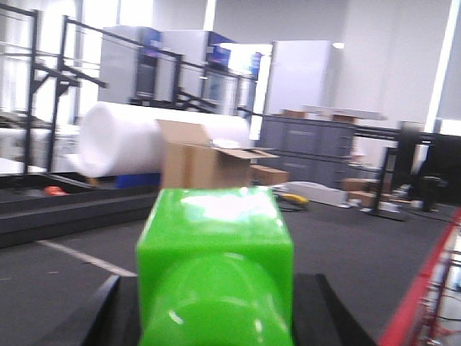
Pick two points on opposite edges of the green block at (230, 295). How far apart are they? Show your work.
Actual span ≈ 3.6 cm
Endpoints: (140, 295), (292, 295)
Apparent span = 292 - 140 = 152 px
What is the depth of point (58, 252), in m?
1.096
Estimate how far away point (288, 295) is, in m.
0.100
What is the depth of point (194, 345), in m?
0.086
